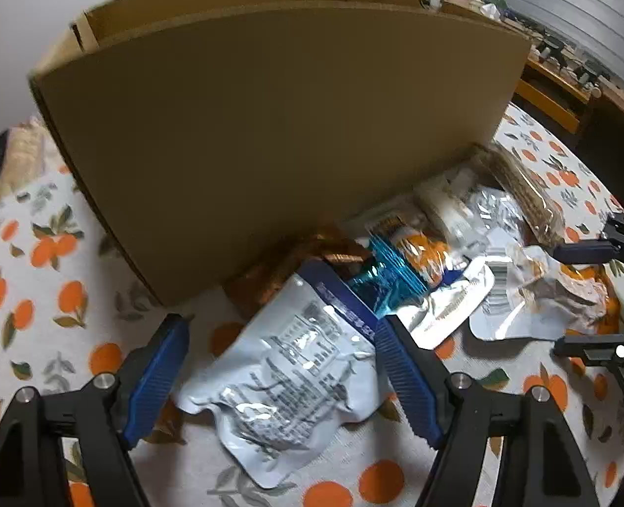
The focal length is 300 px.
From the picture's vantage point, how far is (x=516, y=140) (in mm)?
275

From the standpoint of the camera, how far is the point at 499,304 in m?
0.139

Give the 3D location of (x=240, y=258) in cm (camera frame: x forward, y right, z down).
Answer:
(14.1, -3.4, 0.2)

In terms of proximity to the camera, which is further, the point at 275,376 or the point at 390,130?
the point at 390,130

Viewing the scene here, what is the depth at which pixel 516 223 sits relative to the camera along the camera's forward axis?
6.75 inches

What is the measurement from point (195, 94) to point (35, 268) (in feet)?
0.577

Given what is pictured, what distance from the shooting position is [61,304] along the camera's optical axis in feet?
0.422

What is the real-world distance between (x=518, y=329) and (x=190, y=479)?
0.558ft

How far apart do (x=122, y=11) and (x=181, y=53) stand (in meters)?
0.233

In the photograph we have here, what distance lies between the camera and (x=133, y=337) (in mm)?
127

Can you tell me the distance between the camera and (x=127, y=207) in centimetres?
8.1

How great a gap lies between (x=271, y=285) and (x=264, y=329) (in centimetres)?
2.6

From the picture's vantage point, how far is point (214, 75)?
65mm

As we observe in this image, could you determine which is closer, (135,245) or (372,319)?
(135,245)

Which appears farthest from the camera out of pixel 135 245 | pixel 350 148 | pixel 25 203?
pixel 25 203

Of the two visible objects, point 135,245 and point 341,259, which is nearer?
point 135,245

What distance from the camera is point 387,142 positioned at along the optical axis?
0.454 feet

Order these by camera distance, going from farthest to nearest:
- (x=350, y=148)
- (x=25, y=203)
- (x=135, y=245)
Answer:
(x=25, y=203) > (x=350, y=148) > (x=135, y=245)

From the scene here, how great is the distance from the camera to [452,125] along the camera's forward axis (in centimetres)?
16.5

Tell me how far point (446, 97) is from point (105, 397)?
194 millimetres

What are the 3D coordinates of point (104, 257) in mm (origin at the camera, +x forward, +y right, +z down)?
(150, -122, 4)

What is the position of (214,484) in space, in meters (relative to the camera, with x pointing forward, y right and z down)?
(0.094, -0.037, 0.097)

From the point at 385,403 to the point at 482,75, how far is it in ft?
0.618
